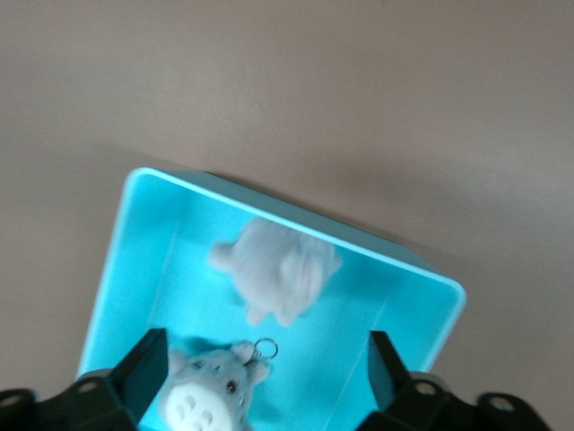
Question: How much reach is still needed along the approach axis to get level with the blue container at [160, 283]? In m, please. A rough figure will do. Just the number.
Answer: 0.19

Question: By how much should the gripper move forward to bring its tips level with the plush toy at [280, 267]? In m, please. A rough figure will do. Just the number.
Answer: 0.11

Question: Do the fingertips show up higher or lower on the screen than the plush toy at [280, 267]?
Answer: lower

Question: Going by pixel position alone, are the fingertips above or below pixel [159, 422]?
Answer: above

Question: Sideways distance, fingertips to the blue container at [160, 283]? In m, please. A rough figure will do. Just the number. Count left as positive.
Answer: +0.12

